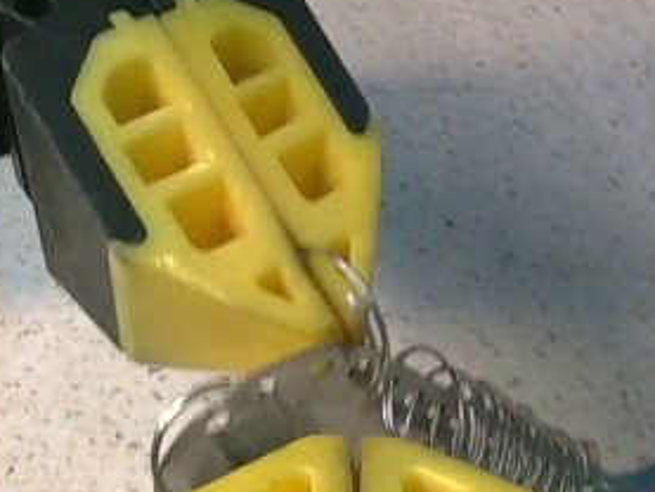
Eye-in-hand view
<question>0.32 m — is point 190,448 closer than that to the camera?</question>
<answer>Yes.</answer>
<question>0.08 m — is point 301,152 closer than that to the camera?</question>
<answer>No.</answer>
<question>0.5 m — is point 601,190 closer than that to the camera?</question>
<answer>Yes.</answer>
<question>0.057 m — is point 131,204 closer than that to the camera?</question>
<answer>No.</answer>
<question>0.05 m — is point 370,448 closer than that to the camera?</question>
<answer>No.</answer>
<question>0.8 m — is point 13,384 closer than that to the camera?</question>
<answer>Yes.</answer>
